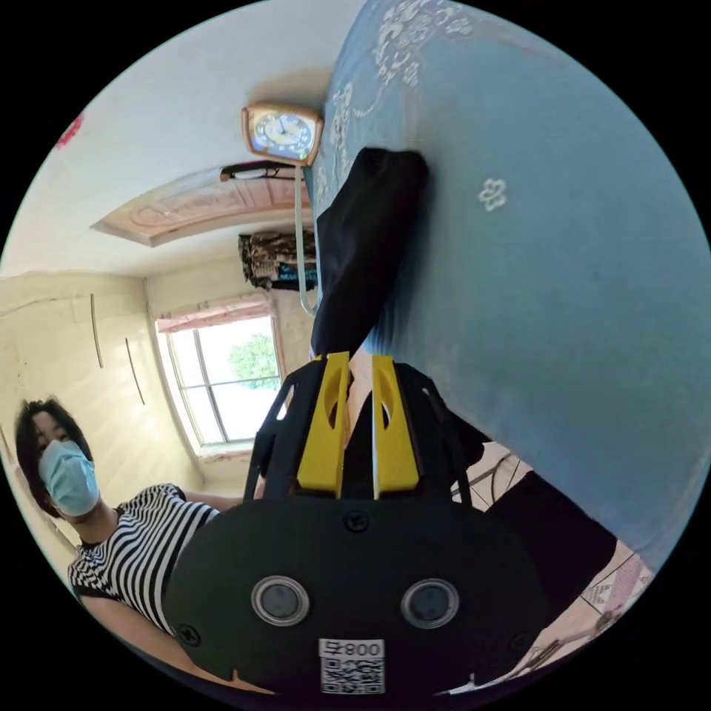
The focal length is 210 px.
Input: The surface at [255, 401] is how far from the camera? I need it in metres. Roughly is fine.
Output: 3.78 m
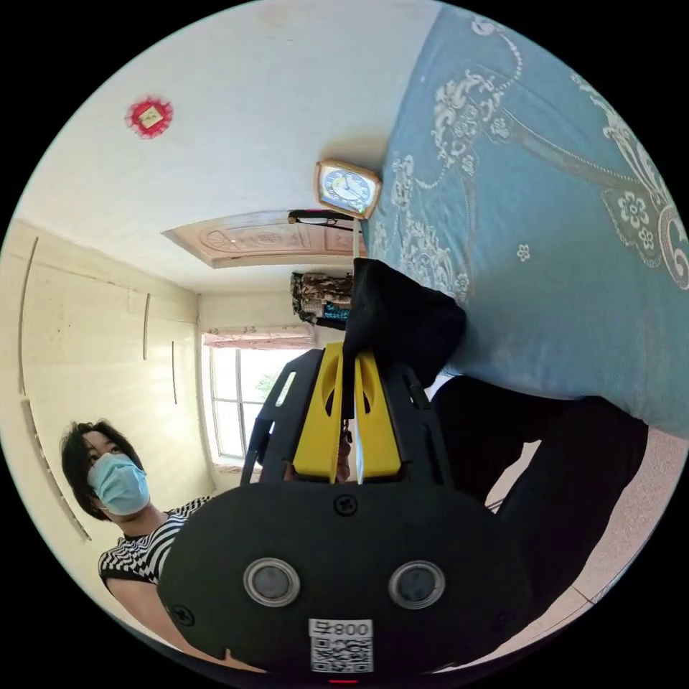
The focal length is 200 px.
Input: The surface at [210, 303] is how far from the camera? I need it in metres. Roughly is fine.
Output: 3.49 m
